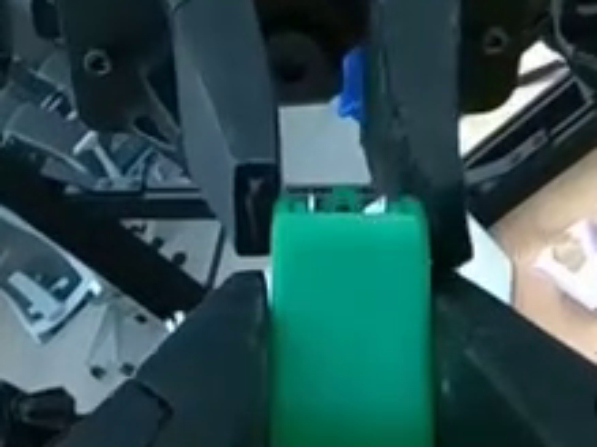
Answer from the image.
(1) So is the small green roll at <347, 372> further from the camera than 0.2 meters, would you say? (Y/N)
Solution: N
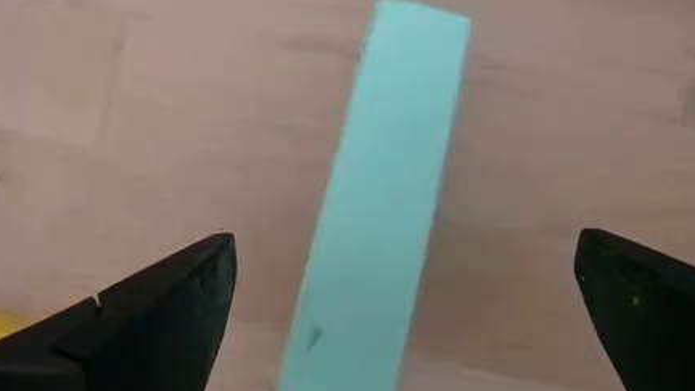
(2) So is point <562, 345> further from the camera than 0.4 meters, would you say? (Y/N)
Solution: N
